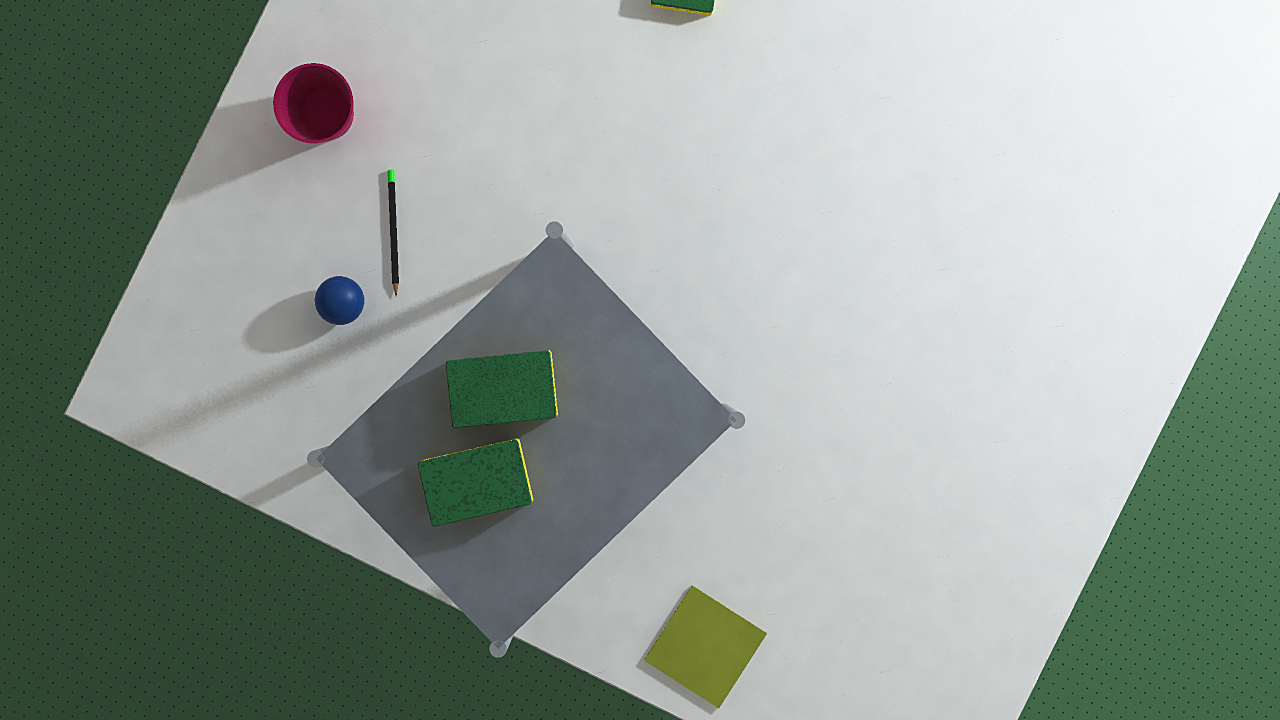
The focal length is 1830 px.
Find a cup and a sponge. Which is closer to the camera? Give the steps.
Cup: pixel (314, 103), depth ≈ 214.0 cm
Sponge: pixel (475, 482), depth ≈ 182.4 cm
Depths: 182.4 < 214.0
Answer: sponge
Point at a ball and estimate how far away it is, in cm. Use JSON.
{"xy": [339, 300], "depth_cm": 208.8}
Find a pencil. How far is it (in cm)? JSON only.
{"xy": [393, 229], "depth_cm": 213.7}
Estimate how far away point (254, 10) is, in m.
2.98
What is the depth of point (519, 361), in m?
1.82
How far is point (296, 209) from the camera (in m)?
2.14
